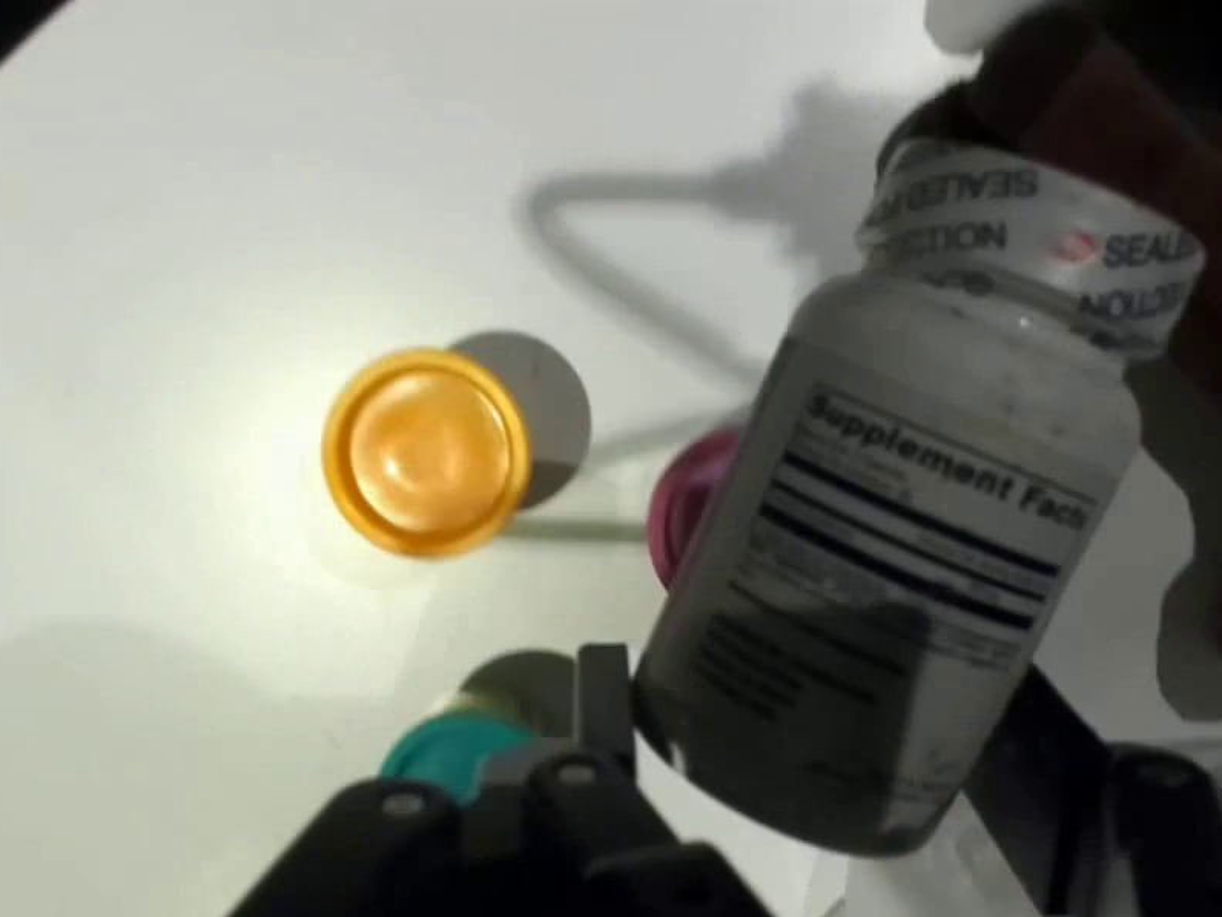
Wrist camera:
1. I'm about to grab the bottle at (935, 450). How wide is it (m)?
Best guess: 0.038 m.
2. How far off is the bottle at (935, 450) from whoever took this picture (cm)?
About 11.4 cm.
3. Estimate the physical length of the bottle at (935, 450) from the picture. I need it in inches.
Estimated 3.0 in.
